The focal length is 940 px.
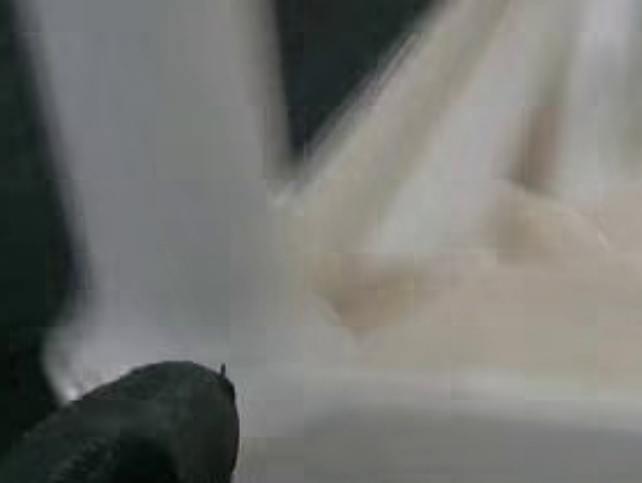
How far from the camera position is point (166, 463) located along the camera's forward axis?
0.265 ft

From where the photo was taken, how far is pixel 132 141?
15.9 cm

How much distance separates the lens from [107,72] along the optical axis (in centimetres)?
15.4

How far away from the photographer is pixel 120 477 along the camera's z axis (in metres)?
0.08

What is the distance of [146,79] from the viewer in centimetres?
15.4
